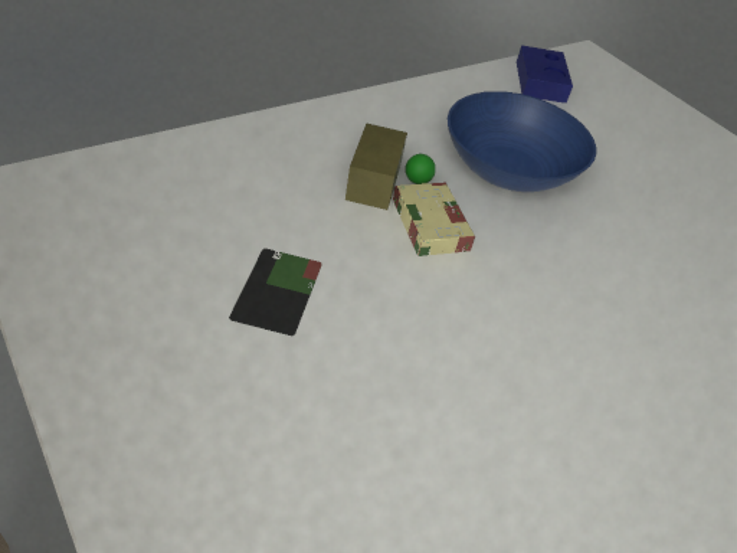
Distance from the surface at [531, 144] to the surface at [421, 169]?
roughly 161 mm
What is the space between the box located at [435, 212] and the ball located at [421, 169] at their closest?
roughly 12 mm
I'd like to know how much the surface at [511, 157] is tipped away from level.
roughly 0°
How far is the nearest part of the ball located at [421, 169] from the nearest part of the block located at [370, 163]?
roughly 6 mm
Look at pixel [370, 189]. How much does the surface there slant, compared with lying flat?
roughly 90°
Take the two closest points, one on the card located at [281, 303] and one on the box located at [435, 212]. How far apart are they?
roughly 88 mm
